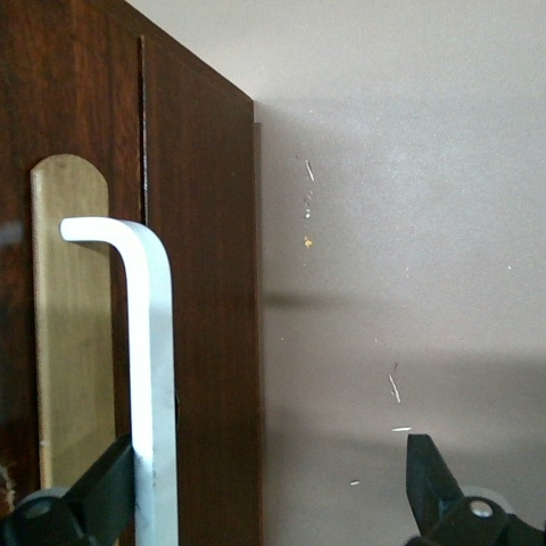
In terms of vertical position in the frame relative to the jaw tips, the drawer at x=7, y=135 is further up.
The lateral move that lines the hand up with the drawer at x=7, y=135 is 77 mm left.
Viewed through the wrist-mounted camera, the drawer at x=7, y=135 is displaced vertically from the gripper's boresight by 106 mm up.
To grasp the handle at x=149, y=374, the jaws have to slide left.
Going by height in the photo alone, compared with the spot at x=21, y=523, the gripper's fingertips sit higher.
